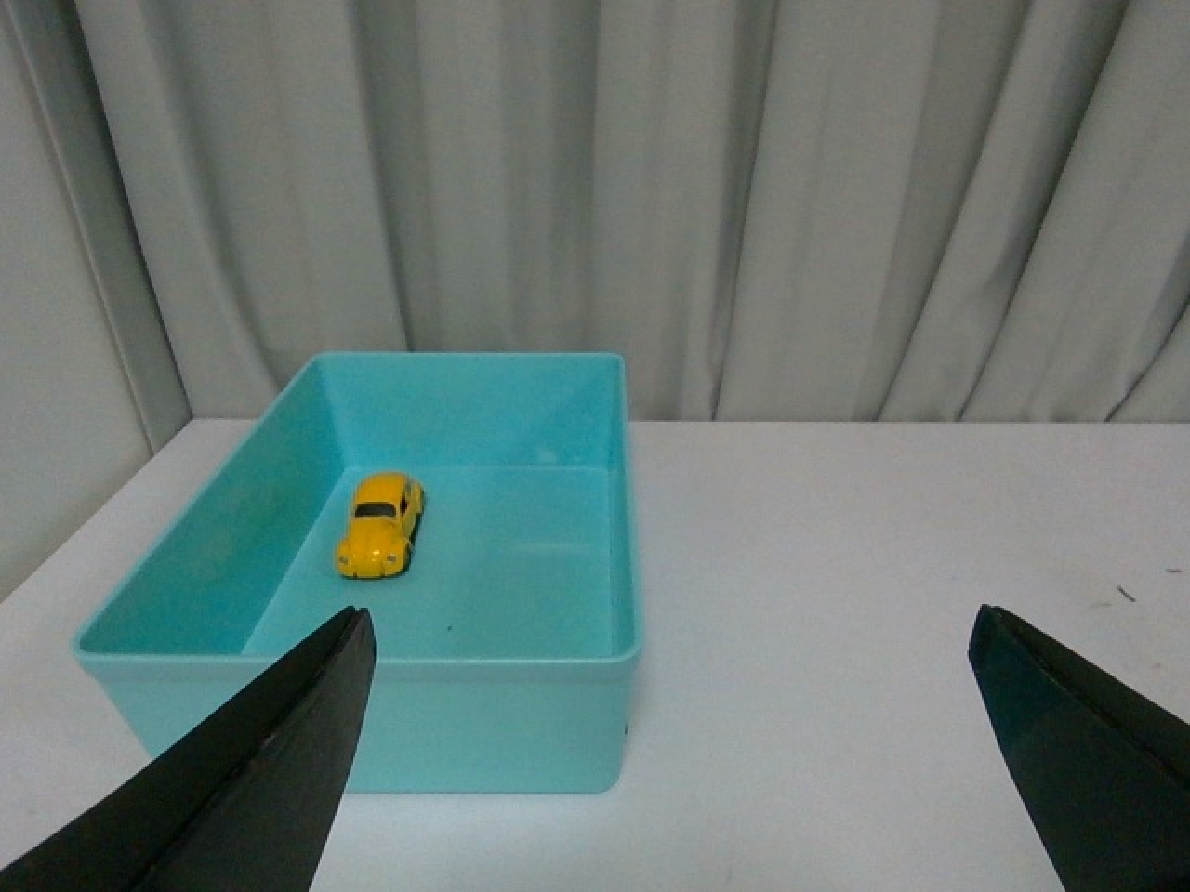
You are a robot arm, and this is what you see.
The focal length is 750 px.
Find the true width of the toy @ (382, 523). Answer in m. Approx. 0.043m.
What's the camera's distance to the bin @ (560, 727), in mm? Approx. 329mm.
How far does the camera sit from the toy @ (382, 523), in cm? Approx. 48.6cm.
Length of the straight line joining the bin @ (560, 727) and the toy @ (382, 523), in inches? Approx. 8.4in.
